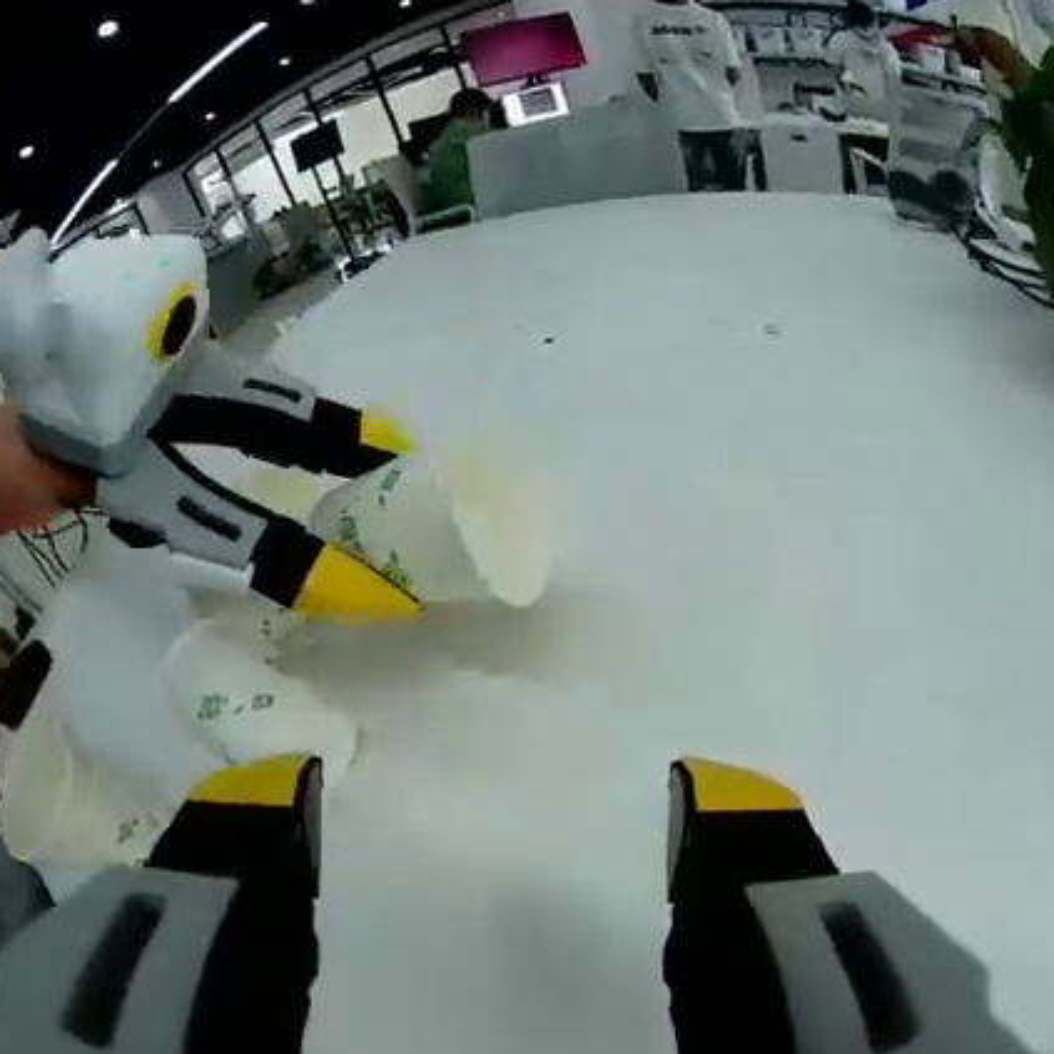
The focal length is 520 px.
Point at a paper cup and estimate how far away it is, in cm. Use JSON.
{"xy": [452, 529], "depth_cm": 18.0}
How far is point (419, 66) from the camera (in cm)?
362.2
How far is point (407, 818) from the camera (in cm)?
19.9
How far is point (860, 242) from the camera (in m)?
0.483
